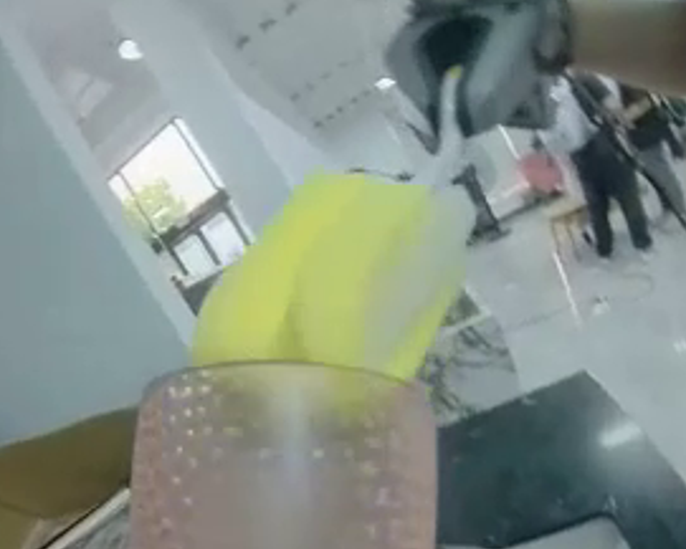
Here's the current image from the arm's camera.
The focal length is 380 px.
checking depth order, the spot at <507, 89> or the spot at <284, 406> nearer the camera?
spot at <284, 406>
checking depth order, the spot at <34, 413> or the spot at <208, 494> nearer the camera?
spot at <208, 494>
checking depth order, the spot at <3, 216> or the spot at <302, 436> nearer the camera?
spot at <302, 436>
What's the camera's distance to the spot at <180, 67>, in m? No need to be exact.
1.51
dist the spot at <284, 406> to the spot at <34, 413>, in m? No need to be exact.
1.30
